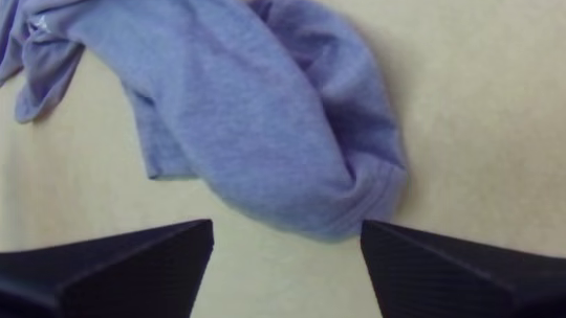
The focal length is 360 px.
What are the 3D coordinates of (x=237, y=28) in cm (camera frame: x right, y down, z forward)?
(-2.3, -6.4, 16.9)

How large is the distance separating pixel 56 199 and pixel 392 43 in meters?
0.311

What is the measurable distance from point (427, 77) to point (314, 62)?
0.056 m

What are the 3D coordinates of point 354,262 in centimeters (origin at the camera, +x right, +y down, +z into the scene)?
(3.6, 5.3, 17.7)

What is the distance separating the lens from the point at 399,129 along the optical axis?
168 mm

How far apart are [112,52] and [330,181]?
16.7 centimetres

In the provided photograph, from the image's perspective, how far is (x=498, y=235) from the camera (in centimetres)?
14.7

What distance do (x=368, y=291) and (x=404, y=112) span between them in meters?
0.093

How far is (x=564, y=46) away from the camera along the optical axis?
0.429ft

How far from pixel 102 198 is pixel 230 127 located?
15.5 cm

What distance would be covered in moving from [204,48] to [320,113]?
70mm

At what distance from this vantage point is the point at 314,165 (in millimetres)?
156

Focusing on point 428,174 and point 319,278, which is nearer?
point 428,174

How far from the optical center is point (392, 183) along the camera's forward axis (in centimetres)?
16.0

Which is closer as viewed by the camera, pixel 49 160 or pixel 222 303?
pixel 222 303

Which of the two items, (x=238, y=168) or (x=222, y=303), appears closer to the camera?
(x=238, y=168)

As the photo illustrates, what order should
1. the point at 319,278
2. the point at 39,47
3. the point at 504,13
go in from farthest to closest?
the point at 39,47 > the point at 319,278 > the point at 504,13

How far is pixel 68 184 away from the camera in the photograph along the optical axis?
280 mm

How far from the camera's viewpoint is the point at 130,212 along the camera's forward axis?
0.798 feet

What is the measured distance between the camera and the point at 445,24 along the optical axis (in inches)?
6.16

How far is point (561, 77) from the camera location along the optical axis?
133 mm

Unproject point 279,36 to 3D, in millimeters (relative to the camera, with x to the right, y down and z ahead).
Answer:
(-2, -63, 179)

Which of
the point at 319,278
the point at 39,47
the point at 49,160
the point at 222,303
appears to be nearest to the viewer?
the point at 319,278
